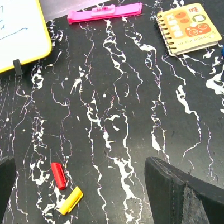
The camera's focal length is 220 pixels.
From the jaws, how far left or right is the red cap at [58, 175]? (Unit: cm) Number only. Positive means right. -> -3.9
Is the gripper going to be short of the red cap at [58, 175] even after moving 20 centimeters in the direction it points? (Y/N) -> N
